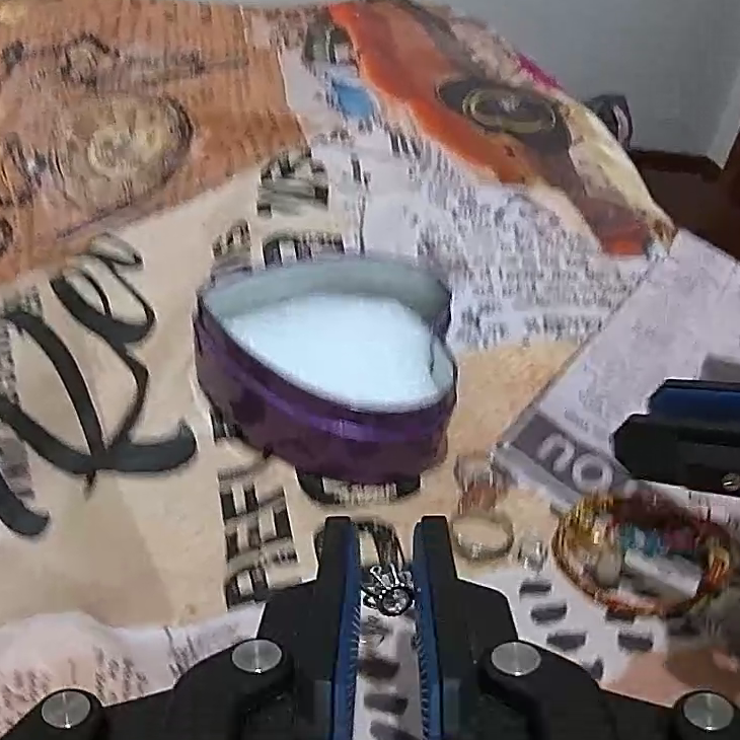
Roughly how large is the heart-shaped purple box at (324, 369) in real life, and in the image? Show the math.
Physical size: about 9.4 cm
Opposite edges: (198, 369), (455, 369)
Size in the image = 455 - 198 = 257 px
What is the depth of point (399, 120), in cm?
58.9
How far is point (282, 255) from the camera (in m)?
0.285
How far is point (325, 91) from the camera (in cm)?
53.9
